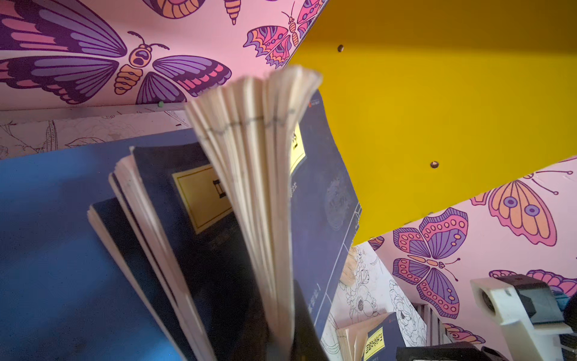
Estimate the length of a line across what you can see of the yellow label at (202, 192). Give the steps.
True size ≈ 2.4 cm
Endpoints: (192, 169), (215, 222)
Apparent size = √((215 - 192)² + (222 - 169)²) = 58 px
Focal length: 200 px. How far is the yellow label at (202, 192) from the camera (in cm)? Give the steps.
Depth = focal length × true size / apparent size = 200 × 2.4 / 58 = 8.3 cm
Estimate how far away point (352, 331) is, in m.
0.343
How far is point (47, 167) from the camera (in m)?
0.122
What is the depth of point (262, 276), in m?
0.070
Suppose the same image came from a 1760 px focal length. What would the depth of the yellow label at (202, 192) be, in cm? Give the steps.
Depth = focal length × true size / apparent size = 1760 × 2.4 / 58 = 72.8 cm
